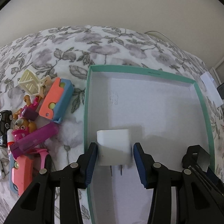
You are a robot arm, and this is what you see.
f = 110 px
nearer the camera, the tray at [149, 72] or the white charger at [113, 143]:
the white charger
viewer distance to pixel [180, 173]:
2.4 inches
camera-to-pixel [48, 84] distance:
6.1 inches
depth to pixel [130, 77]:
7.2 inches
